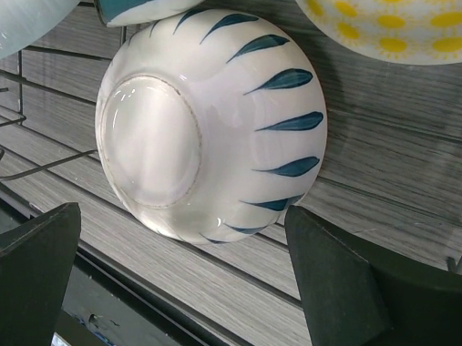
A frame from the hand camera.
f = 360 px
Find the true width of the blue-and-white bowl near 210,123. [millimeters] 95 millimeters.
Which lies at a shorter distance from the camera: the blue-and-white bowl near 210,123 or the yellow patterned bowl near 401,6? The yellow patterned bowl.
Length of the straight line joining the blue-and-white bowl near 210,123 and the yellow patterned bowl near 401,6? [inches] 2.5 inches.
